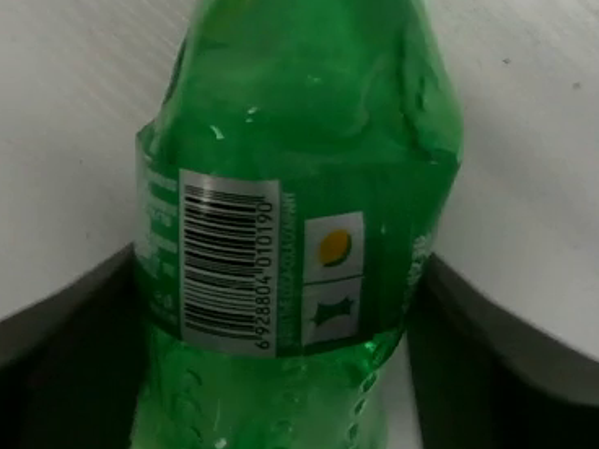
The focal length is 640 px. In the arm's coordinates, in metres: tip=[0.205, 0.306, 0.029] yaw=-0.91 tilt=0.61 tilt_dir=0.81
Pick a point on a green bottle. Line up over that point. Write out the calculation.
Green bottle: pixel (295, 80)
Where the gripper would land: (281, 257)
Offset right in the picture ≈ 0.008 m
Offset up in the picture ≈ 0.046 m
Picture right, in the arm's axes = (cos(yaw), sin(yaw)) = (cos(-0.91), sin(-0.91)) = (0.614, -0.790)
Picture up, in the arm's axes = (-sin(yaw), cos(yaw)) = (0.790, 0.614)
Move = offset right × picture right + offset up × picture up = 0.008 × (0.614, -0.790) + 0.046 × (0.790, 0.614) = (0.041, 0.022) m
Goal = tip + move = (0.205, 0.306) + (0.041, 0.022) = (0.246, 0.328) m
Length of the move = √(0.041² + 0.022²) = 0.047 m
Lined up before moving (within 0.02 m)? 0.047 ≥ 0.02, so no
